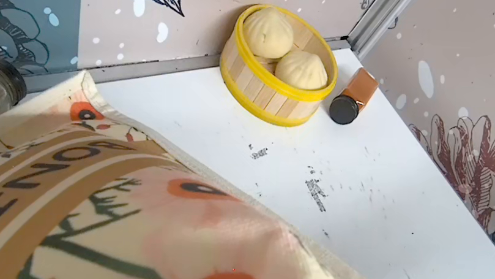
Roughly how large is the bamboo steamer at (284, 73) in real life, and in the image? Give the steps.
Actual size ≈ 15.0 cm
Opposite edges: (232, 30), (320, 102)
Apparent size = sqrt((320 - 232)^2 + (102 - 30)^2) = 114 px
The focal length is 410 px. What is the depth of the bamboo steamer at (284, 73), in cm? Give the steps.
Distance = focal length * actual size / apparent size = 410 * 15.0 / 114 = 53.9 cm
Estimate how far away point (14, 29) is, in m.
0.43
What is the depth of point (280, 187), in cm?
52.9
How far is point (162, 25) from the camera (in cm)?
54.4
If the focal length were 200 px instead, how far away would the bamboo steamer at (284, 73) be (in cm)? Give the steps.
Distance = focal length * actual size / apparent size = 200 * 15.0 / 114 = 26.3 cm
